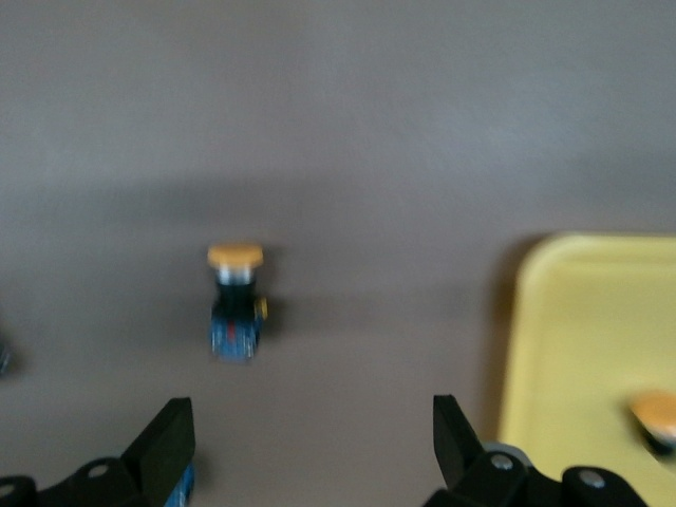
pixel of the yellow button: [655, 414]
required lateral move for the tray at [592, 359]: right
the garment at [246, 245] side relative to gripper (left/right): can't see any garment
